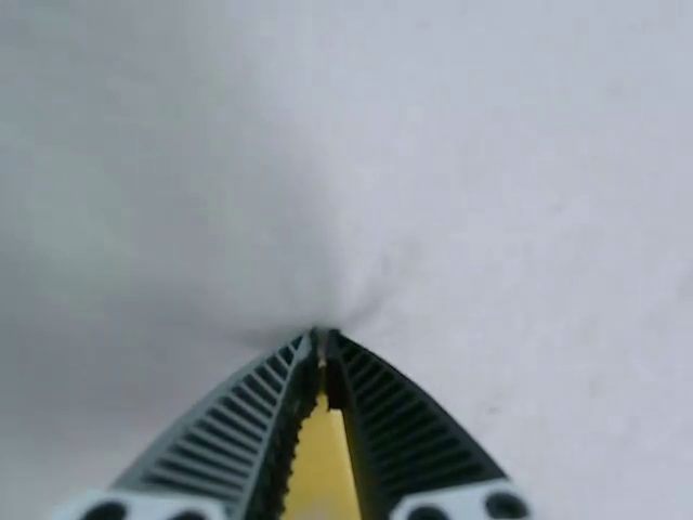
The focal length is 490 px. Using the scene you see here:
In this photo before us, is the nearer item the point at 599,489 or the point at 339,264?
the point at 339,264

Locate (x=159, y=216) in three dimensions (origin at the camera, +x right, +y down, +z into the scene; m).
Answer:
(-0.038, -0.009, 0.101)

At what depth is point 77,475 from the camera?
0.146 meters

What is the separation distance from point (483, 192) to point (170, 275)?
0.231 feet

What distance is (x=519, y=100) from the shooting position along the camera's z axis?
3.63 inches

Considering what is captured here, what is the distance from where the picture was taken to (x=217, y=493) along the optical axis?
0.263 feet

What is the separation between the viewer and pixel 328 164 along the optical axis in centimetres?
9.7

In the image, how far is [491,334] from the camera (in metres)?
0.125

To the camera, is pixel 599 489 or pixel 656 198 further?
pixel 599 489

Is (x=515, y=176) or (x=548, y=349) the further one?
(x=548, y=349)

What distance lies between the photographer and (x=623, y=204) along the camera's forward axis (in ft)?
0.348

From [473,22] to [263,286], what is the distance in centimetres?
6.8

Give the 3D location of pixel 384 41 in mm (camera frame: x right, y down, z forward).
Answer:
(7, -38, 85)

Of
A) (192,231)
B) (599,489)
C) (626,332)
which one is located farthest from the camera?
(599,489)

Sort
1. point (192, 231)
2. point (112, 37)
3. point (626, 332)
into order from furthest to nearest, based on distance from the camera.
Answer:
1. point (626, 332)
2. point (192, 231)
3. point (112, 37)

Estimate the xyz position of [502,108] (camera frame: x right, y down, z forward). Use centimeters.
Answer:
(3.0, -2.8, 9.3)

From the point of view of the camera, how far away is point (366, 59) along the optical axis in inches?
3.42

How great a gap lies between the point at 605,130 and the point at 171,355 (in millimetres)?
110

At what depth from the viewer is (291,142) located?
0.309 feet

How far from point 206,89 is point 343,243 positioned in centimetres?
4.1

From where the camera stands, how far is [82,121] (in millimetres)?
90

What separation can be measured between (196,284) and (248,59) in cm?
5.1
